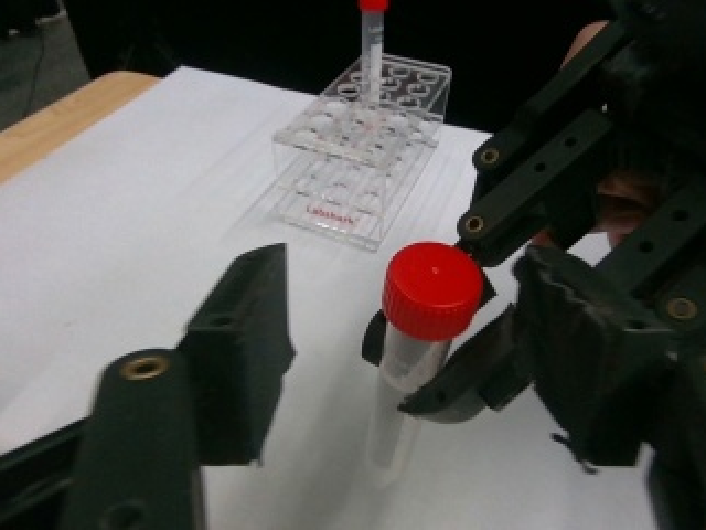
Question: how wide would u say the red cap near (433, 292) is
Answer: 0.020 meters.

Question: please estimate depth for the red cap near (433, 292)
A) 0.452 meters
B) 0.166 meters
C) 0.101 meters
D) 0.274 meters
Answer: C

